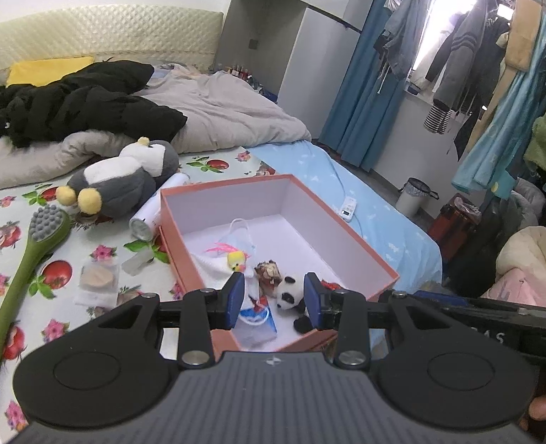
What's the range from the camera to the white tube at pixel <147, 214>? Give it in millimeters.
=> 484 millimeters.
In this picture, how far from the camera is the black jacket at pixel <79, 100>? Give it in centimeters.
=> 55.0 centimeters.
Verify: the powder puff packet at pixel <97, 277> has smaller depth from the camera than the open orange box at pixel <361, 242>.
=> Yep.
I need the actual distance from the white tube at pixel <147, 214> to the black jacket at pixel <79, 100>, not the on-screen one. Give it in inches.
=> 17.9 inches.
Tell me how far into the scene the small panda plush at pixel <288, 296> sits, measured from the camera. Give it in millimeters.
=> 431 millimeters.
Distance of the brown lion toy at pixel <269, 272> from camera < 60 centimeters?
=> Yep.
